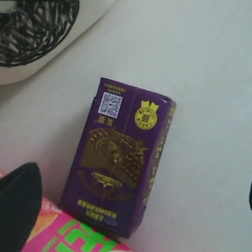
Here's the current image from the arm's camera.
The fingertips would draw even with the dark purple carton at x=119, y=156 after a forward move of 3.8 centimetres.
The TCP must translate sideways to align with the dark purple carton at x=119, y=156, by 1.6 centimetres to the left.
